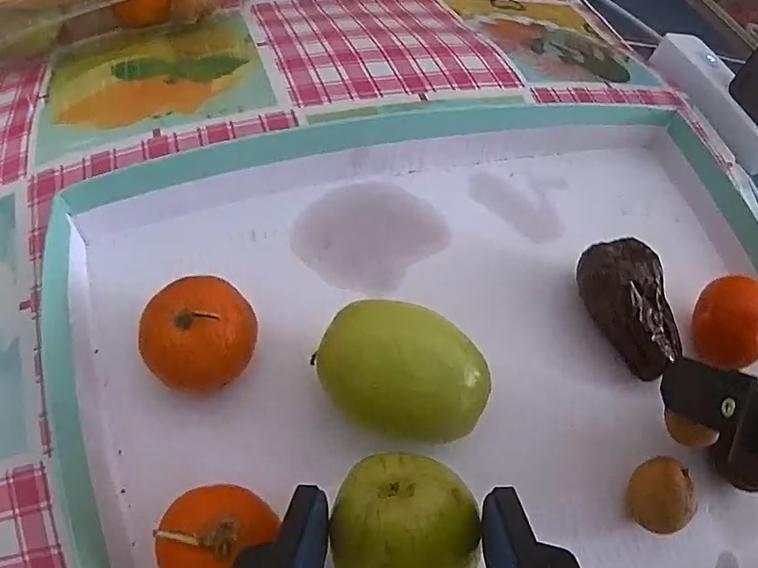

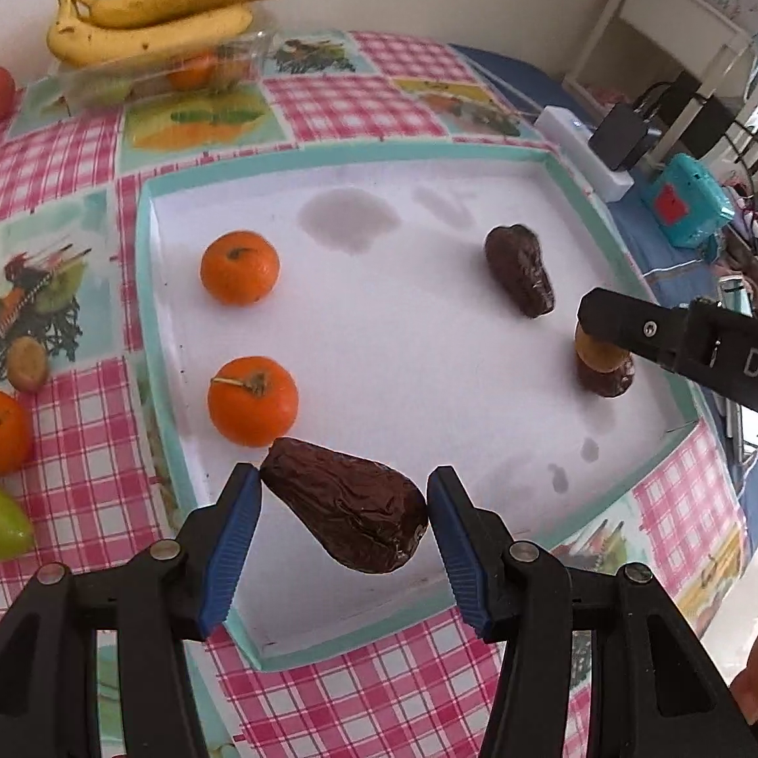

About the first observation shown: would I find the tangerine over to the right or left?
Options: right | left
right
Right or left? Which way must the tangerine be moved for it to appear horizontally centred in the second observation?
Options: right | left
right
